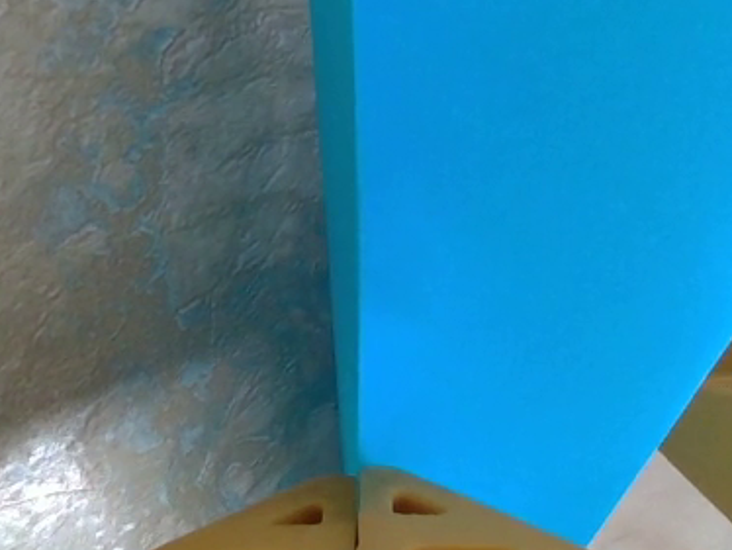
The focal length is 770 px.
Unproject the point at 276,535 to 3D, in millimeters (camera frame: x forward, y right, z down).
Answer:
(76, -9, 25)

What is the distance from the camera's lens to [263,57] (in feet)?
0.34

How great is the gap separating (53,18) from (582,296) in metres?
0.08

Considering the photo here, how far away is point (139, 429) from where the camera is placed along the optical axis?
0.353ft

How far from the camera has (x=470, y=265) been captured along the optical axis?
0.354 feet

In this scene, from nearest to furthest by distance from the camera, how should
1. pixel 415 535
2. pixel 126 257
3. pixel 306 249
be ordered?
pixel 415 535 < pixel 126 257 < pixel 306 249

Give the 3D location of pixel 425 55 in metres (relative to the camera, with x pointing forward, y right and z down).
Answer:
(0.098, 0.008, -0.028)

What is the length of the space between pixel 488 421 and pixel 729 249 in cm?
4.5

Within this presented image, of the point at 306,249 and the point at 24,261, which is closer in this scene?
the point at 24,261

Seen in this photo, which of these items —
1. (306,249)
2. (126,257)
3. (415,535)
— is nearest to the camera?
(415,535)

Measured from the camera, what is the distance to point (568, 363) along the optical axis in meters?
0.12

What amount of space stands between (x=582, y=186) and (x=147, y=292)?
62 mm

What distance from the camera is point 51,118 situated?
0.281 feet

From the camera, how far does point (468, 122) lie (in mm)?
101

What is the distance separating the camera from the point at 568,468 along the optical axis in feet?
0.41

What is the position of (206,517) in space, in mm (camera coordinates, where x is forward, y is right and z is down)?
(122, -25, 38)

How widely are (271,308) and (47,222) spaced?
0.04 metres

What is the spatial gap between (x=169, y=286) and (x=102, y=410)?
0.02 m

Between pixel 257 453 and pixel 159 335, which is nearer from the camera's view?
pixel 159 335

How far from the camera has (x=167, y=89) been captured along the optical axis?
9.5cm

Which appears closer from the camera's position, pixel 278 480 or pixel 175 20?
pixel 175 20

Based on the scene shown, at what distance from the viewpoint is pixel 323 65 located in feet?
0.34
